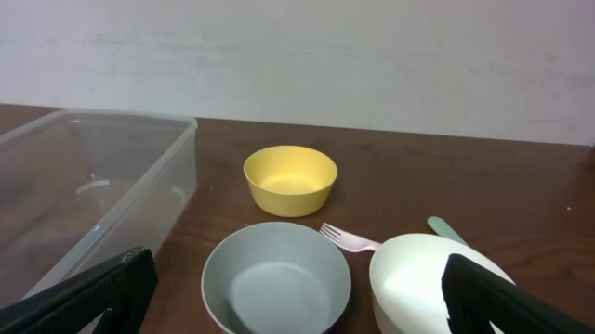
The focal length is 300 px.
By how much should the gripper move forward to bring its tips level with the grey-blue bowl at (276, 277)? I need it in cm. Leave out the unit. 14.9
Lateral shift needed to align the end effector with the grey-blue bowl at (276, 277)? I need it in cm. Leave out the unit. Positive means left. +1.9
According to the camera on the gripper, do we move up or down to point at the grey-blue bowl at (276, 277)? down
